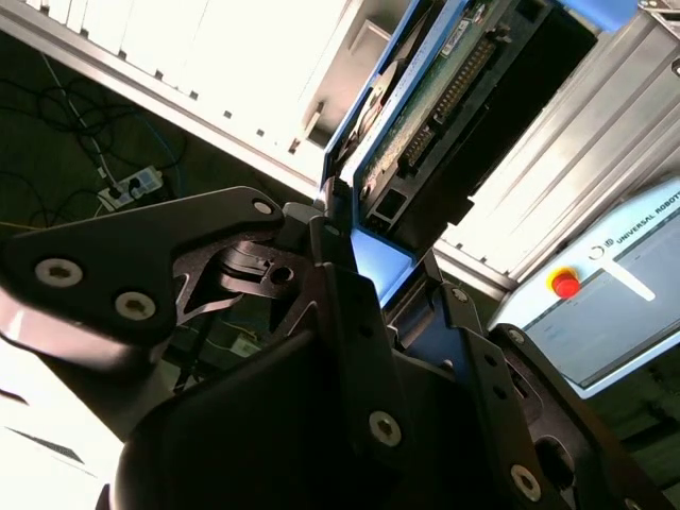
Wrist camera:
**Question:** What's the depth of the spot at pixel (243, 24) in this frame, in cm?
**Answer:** The camera is 41.5 cm from the spot at pixel (243, 24).

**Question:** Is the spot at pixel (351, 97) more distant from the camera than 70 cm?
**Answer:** no

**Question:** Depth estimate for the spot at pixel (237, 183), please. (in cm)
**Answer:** The camera is 139.7 cm from the spot at pixel (237, 183).

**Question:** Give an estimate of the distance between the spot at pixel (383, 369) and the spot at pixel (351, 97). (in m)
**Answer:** Best guess: 0.407 m.

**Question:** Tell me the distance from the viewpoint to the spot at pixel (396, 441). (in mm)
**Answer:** 66 mm.

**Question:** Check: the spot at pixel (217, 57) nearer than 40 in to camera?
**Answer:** yes

